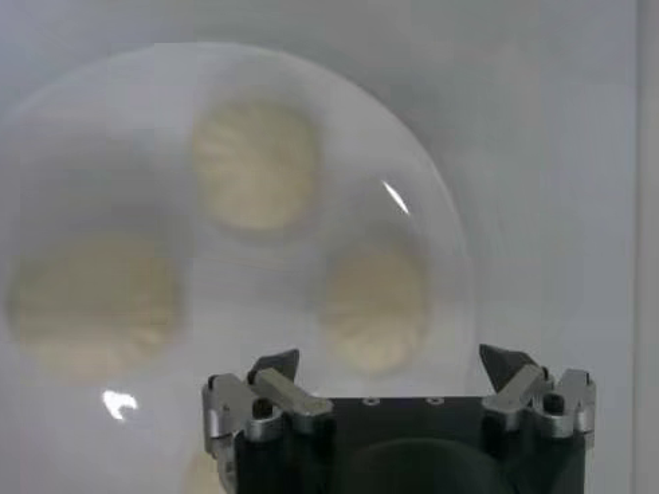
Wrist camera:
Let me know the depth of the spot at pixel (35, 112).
24.8 centimetres from the camera.

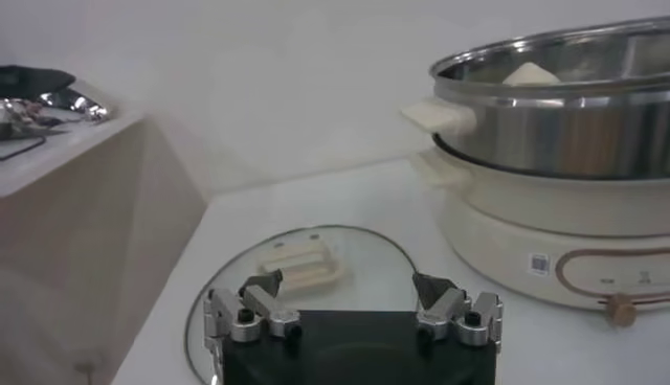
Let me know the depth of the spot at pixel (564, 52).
43.8 centimetres from the camera.

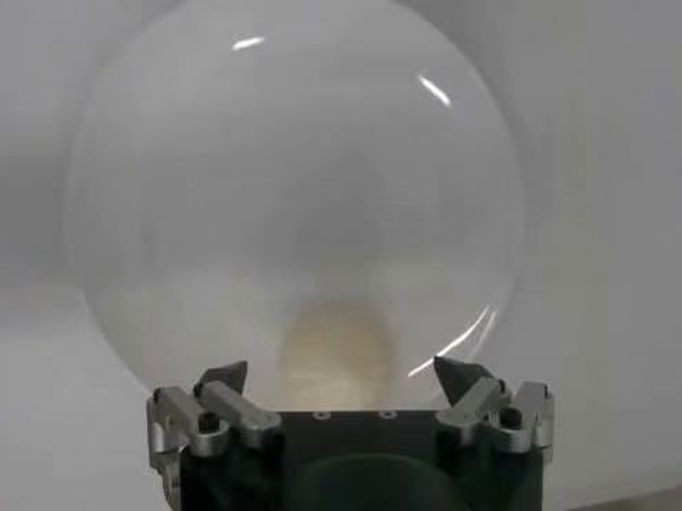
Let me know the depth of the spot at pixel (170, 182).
30.6 centimetres from the camera.

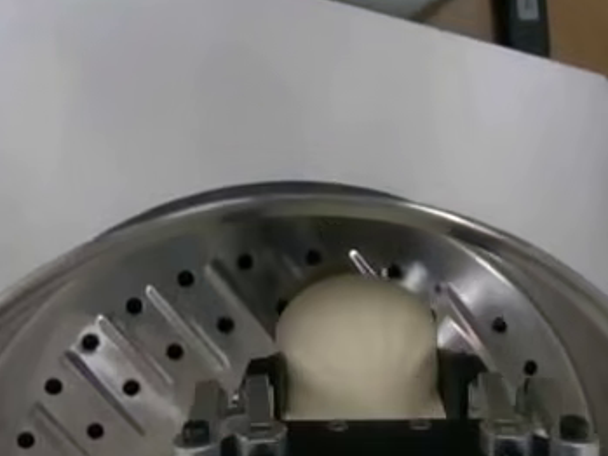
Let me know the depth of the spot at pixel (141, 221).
16.1 centimetres from the camera.

